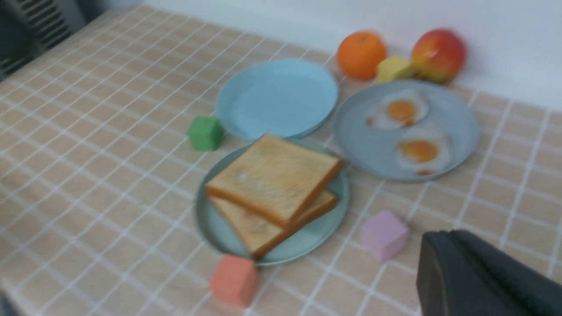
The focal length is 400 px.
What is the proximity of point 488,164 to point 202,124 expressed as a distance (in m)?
0.375

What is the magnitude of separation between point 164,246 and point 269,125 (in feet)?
0.743

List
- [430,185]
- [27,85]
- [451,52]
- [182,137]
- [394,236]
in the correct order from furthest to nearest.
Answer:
1. [27,85]
2. [182,137]
3. [451,52]
4. [430,185]
5. [394,236]

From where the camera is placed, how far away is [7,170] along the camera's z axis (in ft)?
1.921

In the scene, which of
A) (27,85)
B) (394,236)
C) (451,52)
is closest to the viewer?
(394,236)

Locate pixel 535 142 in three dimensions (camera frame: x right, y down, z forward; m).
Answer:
(0.312, -0.028, 0.507)

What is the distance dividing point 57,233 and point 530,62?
2.206ft

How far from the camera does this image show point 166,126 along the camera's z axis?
2.010 feet

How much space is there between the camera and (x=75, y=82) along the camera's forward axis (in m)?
0.721

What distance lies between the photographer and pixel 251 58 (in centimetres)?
70.9

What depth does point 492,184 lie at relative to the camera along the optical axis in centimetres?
47.1

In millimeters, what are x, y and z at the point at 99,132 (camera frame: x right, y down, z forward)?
(-295, -51, 621)

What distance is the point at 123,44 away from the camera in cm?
79.4

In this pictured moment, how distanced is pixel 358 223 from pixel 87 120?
0.467 meters

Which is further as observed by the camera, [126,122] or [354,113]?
[126,122]

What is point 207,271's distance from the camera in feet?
1.435

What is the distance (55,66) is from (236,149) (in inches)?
18.12

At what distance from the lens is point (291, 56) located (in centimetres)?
69.8

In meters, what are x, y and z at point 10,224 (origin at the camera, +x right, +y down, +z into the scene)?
(-0.359, 0.077, 0.514)

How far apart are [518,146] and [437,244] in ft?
1.571

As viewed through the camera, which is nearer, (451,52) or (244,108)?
(451,52)

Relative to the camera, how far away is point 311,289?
16.13 inches

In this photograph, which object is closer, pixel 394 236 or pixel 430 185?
pixel 394 236
